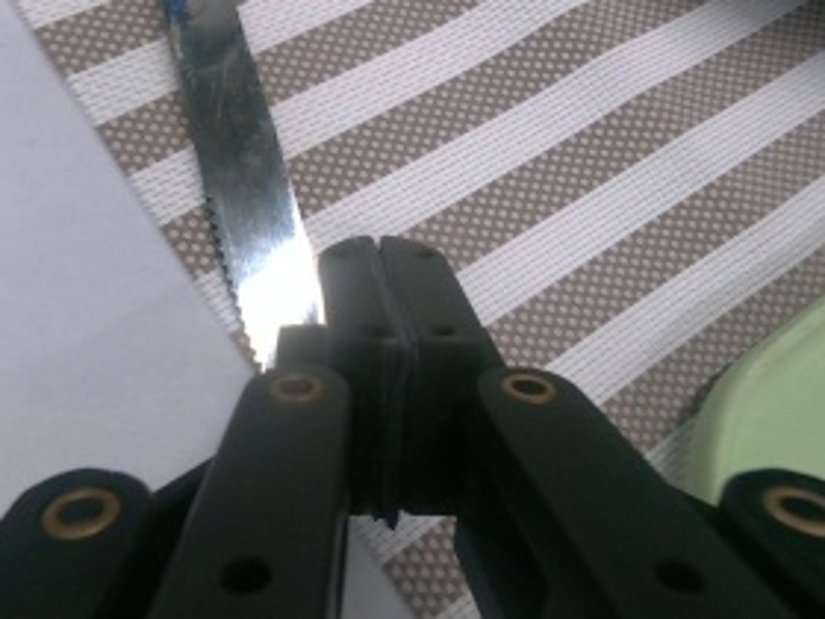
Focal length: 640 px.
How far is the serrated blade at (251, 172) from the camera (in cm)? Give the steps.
True span ≈ 1.5 cm
Endpoints: (204, 187), (283, 163)
Span in the image = √((283 - 204)² + (187 - 163)²) = 83 px
Depth = focal length · true span / span in the image = 640 · 1.5 / 83 = 11.6 cm
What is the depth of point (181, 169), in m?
0.113
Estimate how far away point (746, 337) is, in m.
0.120
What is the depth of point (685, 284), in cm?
12.1
